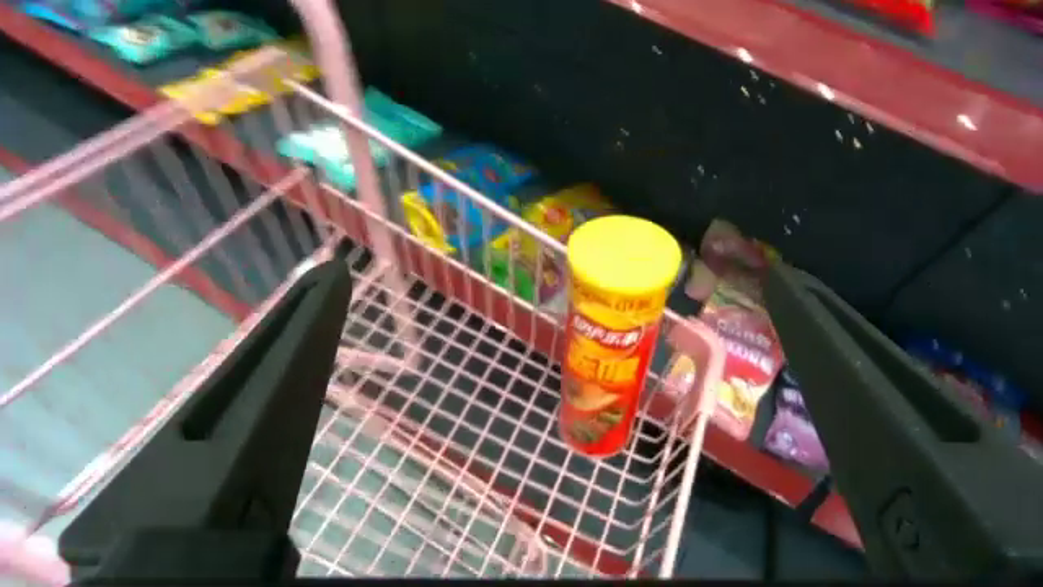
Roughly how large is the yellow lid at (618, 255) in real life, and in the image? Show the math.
Real size ~ 6.9 cm
Opposite edges: (567, 255), (680, 255)
Size in pixels = 680 - 567 = 113 px
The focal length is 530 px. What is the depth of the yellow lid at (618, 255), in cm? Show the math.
Distance from the camera = focal length * real size / size in pixels = 530 * 6.9 / 113 = 32.4 cm
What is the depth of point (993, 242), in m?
0.633
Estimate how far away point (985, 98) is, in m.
0.317
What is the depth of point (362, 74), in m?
0.917
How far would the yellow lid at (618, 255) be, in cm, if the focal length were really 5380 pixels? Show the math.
Distance from the camera = focal length * real size / size in pixels = 5380 * 6.9 / 113 = 328.5 cm
